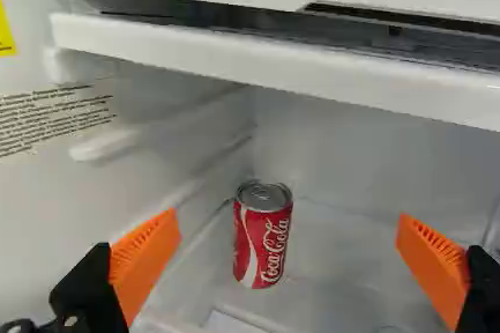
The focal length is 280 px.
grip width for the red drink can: 5.2 centimetres
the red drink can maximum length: 11.1 centimetres
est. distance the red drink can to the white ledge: 20.9 centimetres
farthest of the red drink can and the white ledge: The red drink can
